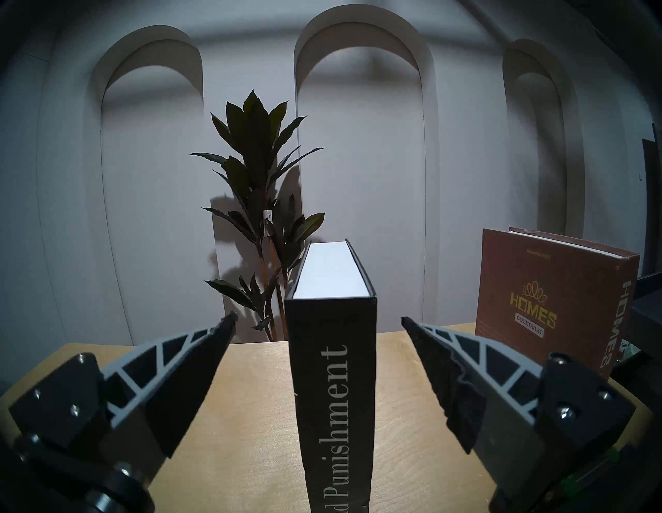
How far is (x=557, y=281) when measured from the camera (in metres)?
0.18

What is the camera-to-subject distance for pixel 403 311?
1.74m

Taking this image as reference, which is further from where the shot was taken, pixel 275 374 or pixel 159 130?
pixel 159 130

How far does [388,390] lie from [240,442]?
0.24 m

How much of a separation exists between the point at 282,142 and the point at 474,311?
1545mm

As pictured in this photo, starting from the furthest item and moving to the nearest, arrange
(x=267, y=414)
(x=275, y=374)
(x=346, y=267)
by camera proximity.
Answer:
1. (x=275, y=374)
2. (x=267, y=414)
3. (x=346, y=267)

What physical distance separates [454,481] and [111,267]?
199.9 cm

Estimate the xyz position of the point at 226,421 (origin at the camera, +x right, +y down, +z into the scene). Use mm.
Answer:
(-147, 249, 346)

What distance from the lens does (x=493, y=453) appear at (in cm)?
6.0

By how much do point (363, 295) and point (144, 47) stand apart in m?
2.12

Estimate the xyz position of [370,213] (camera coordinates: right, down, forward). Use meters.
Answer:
(0.293, -0.263, 1.592)

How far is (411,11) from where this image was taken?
1196mm

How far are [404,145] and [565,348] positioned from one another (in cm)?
157.4

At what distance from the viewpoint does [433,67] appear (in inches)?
50.73

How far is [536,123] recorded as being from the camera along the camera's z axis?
1.55 m

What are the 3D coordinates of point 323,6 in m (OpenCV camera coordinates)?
(-0.008, -1.366, 1.159)

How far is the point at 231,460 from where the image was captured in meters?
0.28

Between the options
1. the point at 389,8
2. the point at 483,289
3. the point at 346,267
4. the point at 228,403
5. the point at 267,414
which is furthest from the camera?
the point at 389,8

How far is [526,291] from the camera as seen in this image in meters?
0.22

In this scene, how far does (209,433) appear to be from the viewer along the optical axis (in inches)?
12.63

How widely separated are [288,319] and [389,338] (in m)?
0.49

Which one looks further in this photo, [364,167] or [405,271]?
[405,271]
